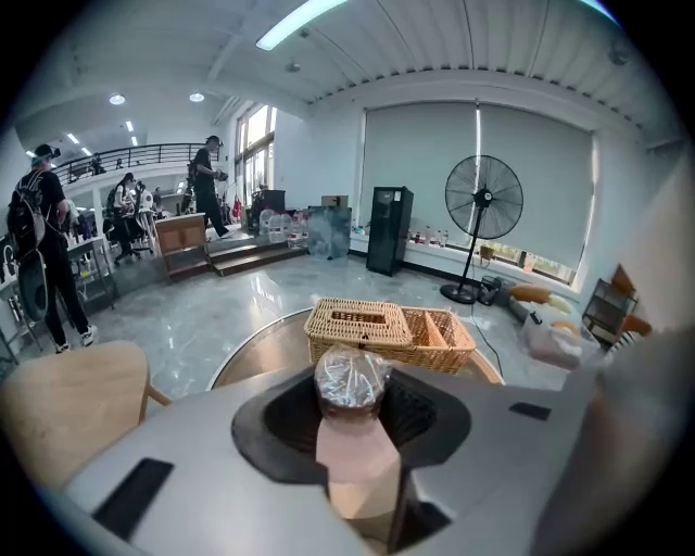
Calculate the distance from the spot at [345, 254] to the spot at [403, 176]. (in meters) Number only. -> 1.64
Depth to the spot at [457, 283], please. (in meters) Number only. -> 2.08
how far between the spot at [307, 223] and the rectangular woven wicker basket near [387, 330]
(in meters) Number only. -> 2.80
